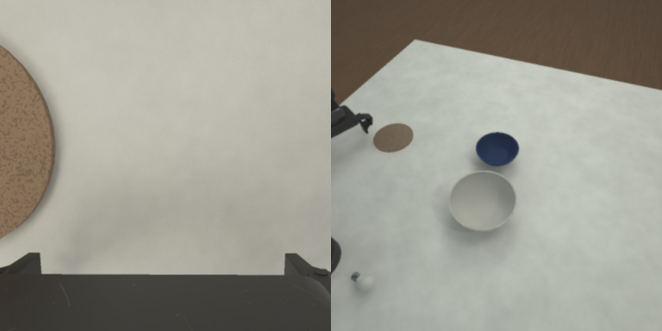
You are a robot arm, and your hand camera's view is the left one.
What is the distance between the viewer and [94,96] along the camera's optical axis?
0.134 metres

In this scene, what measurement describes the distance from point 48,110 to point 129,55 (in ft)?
0.136

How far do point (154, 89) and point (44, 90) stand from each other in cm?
4.7

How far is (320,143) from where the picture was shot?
132 mm

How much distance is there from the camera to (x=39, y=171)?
13.6 cm

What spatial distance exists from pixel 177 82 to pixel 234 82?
2.3 centimetres

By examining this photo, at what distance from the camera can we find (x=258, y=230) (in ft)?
0.456

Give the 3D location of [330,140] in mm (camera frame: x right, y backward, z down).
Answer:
(71, -131, -11)

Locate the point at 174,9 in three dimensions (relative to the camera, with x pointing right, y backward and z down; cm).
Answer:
(0.4, -12.7, -6.4)

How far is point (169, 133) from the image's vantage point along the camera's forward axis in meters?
0.135

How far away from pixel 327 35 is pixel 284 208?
75mm

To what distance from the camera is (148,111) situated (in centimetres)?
13.4

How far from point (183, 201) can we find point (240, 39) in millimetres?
73

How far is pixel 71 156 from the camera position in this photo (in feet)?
0.454

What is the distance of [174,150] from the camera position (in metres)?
0.136

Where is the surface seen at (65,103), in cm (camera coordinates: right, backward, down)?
(-4.3, -13.5, -2.6)

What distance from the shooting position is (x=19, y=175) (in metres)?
0.137
